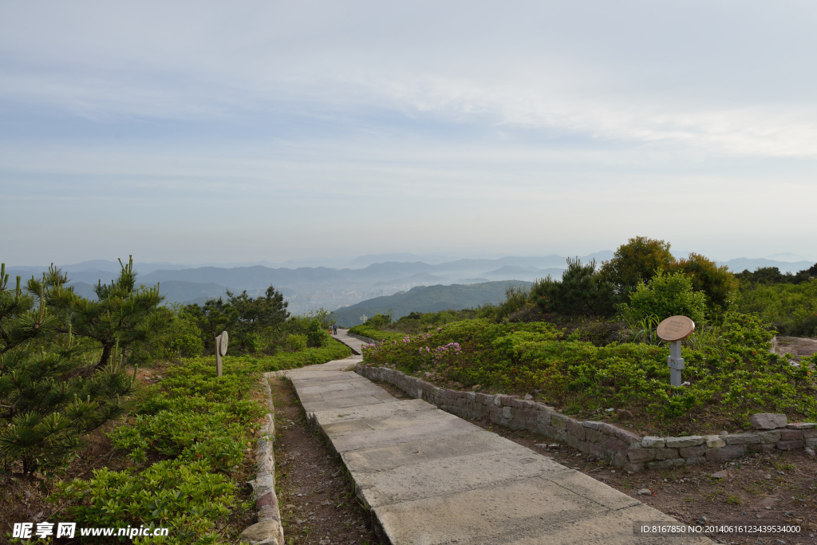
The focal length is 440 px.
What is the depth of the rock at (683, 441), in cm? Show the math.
Edges: (665, 442), (705, 440)
True span: about 36.9 cm
Apparent span = sqrt((705 - 665)^2 + (442 - 440)^2) = 40 px
Depth = focal length * true span / apparent span = 440 * 36.9 / 40 = 405.9 cm
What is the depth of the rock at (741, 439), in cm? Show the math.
Edges: (723, 438), (759, 438)
True span: about 33.7 cm
Apparent span = 759 - 723 = 36 px
Depth = focal length * true span / apparent span = 440 * 33.7 / 36 = 411.9 cm
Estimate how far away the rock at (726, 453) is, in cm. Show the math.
Edges: (705, 454), (746, 450)
True span: about 38.9 cm
Apparent span = sqrt((746 - 705)^2 + (454 - 450)^2) = 41 px
Depth = focal length * true span / apparent span = 440 * 38.9 / 41 = 417.5 cm
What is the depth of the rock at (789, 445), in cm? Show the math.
Edges: (776, 445), (803, 444)
True span: about 25.5 cm
Apparent span = sqrt((803 - 776)^2 + (445 - 444)^2) = 27 px
Depth = focal length * true span / apparent span = 440 * 25.5 / 27 = 415.6 cm
